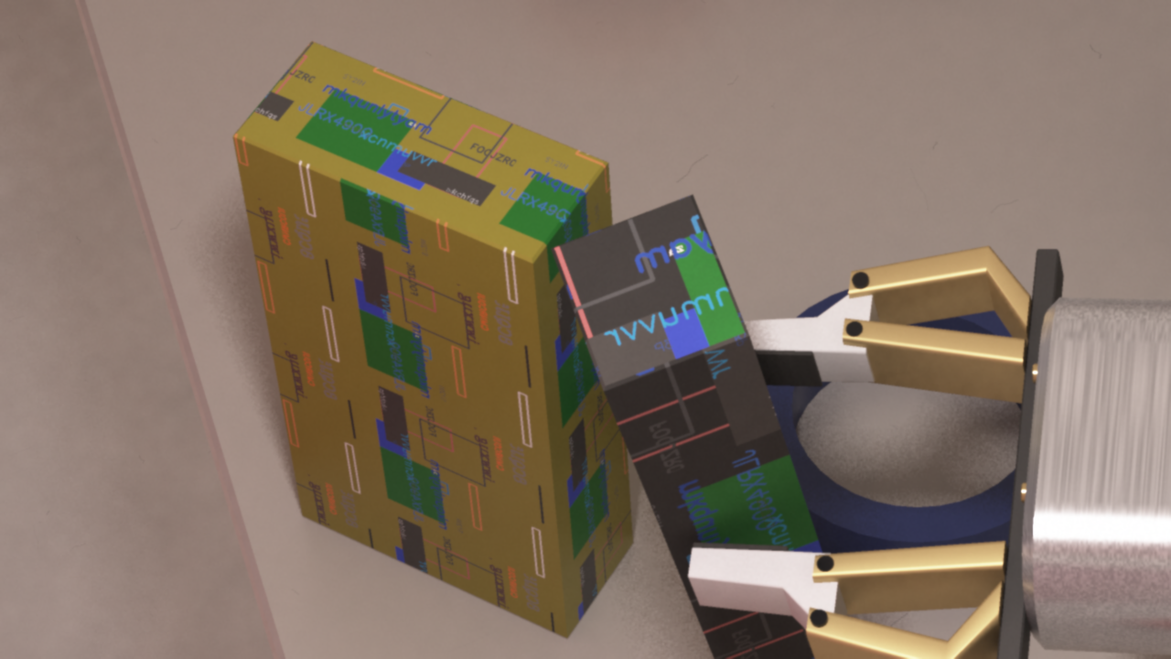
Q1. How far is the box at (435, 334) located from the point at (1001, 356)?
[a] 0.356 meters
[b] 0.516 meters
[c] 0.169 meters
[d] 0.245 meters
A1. c

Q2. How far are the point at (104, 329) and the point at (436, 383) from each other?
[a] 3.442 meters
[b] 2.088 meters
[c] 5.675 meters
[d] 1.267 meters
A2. d

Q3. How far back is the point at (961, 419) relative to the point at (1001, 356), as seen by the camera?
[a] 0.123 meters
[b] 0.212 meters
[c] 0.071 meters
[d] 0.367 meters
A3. b

